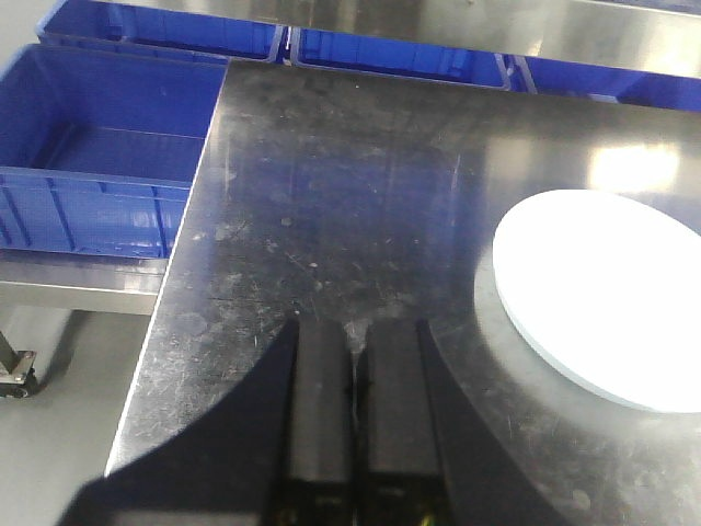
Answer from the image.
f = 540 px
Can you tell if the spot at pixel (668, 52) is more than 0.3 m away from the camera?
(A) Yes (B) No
(A) Yes
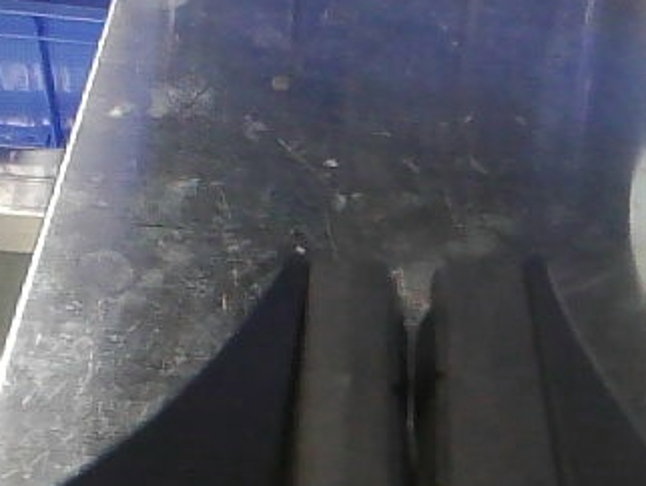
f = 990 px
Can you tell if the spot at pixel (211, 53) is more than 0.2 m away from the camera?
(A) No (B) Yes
(B) Yes
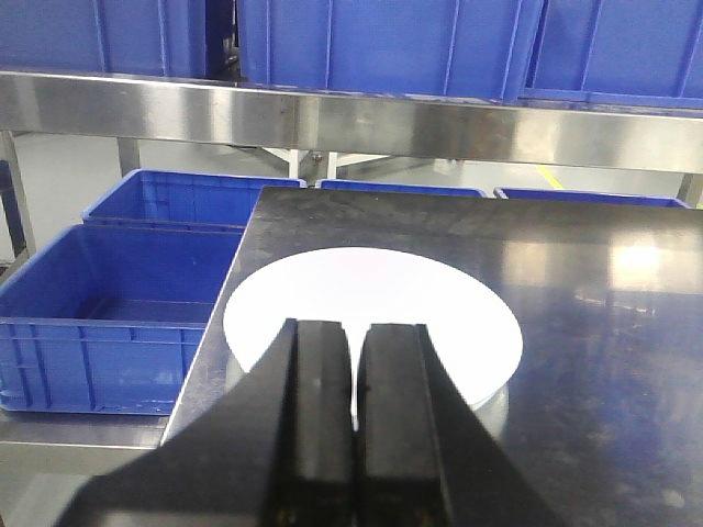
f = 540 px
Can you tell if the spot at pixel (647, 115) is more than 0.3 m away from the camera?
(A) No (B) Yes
(B) Yes
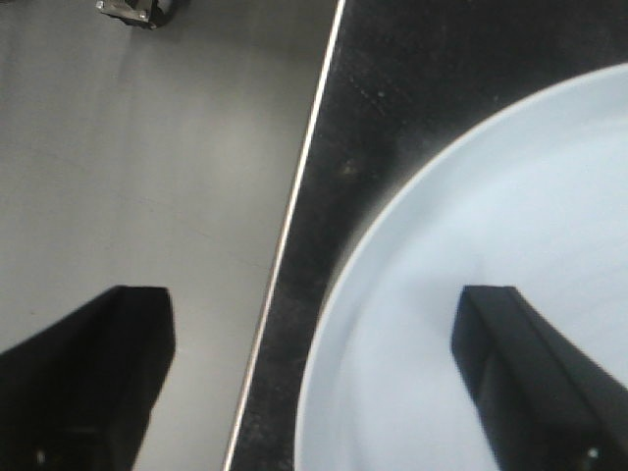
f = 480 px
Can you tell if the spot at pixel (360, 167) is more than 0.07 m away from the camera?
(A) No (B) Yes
(B) Yes
